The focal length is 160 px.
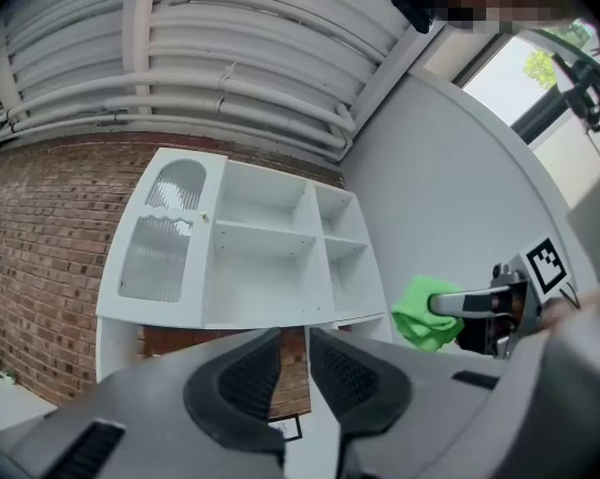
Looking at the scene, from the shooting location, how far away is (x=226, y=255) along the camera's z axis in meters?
0.708

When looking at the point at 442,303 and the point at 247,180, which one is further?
the point at 247,180

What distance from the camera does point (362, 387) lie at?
58mm

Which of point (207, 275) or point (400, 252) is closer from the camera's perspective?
point (207, 275)

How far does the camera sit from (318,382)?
3.71 inches

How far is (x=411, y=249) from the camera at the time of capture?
927 millimetres

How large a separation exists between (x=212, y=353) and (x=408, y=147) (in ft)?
4.682

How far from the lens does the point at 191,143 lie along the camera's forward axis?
3.326 ft

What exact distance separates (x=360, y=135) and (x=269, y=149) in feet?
2.883

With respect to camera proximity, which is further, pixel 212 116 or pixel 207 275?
pixel 212 116

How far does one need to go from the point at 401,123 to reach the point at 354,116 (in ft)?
1.441

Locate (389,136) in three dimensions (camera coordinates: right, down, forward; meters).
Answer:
(0.720, -0.840, 1.136)

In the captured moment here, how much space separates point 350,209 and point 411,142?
2.353 ft

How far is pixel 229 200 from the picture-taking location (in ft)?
2.725

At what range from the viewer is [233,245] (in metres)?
0.656

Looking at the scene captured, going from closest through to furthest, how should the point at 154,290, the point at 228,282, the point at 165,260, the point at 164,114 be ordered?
the point at 154,290, the point at 165,260, the point at 228,282, the point at 164,114

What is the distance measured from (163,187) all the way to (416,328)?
75.7 centimetres

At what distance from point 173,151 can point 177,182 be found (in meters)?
0.184

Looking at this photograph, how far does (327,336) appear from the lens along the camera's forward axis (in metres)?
0.095

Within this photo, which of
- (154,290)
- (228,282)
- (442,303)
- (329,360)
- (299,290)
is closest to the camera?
(329,360)

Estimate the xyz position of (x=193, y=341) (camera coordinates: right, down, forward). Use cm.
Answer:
(-44.5, 42.6, 54.4)

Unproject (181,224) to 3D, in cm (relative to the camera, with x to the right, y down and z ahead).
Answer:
(-36.6, -4.9, 44.4)

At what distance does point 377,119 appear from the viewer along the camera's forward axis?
4.074ft
